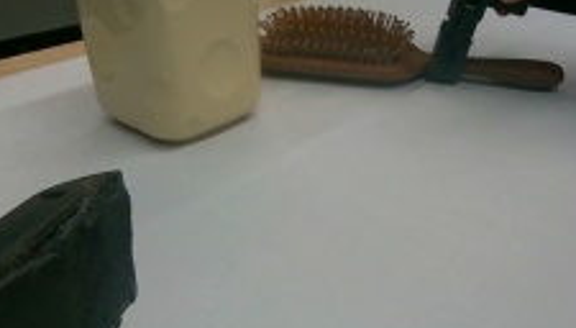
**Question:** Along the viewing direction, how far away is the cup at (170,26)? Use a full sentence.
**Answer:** The camera is separated from the cup at (170,26) by 11.7 in.

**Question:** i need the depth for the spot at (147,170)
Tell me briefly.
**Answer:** The scene depth at the spot at (147,170) is 12.3 in.

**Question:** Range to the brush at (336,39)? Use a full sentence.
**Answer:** The brush at (336,39) lies at roughly 16.1 in from the camera.

